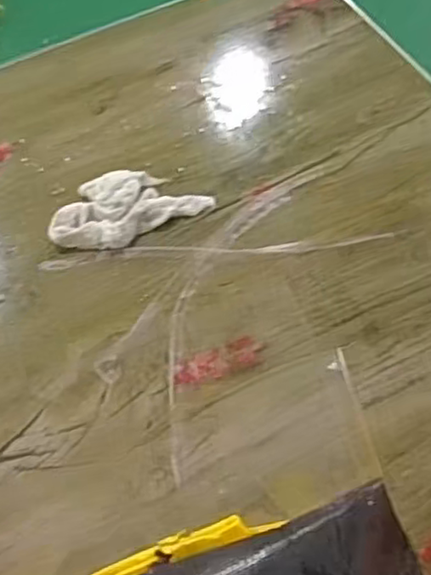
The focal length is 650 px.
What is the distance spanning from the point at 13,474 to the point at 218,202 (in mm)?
286

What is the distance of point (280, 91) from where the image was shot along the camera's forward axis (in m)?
0.649

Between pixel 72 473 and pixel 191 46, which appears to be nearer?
pixel 72 473

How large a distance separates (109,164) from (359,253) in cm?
23.2

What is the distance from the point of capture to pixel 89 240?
0.539 m

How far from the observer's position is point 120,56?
0.655 metres

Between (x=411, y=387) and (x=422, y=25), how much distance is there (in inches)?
66.17

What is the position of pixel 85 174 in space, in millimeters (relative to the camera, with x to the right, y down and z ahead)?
(-119, -102, 586)

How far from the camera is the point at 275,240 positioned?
1.847 feet

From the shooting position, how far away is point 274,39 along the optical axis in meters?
0.686

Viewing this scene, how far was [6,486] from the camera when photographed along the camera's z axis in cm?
43.9

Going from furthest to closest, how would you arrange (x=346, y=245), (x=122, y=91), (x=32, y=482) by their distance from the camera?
(x=122, y=91) > (x=346, y=245) > (x=32, y=482)

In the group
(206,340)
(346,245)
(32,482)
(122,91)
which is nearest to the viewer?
(32,482)

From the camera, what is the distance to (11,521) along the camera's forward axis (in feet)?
1.393

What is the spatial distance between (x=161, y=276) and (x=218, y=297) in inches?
1.95

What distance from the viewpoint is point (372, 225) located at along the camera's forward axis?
0.581 metres

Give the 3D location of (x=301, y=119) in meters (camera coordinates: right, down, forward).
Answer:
(0.077, -0.156, 0.635)

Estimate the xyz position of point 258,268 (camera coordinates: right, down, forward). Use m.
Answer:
(0.033, -0.015, 0.547)

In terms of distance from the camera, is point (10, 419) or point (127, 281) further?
point (127, 281)

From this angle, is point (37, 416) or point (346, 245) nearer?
point (37, 416)

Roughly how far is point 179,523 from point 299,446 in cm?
9.7

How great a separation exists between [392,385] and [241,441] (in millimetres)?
127

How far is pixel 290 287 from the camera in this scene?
539mm
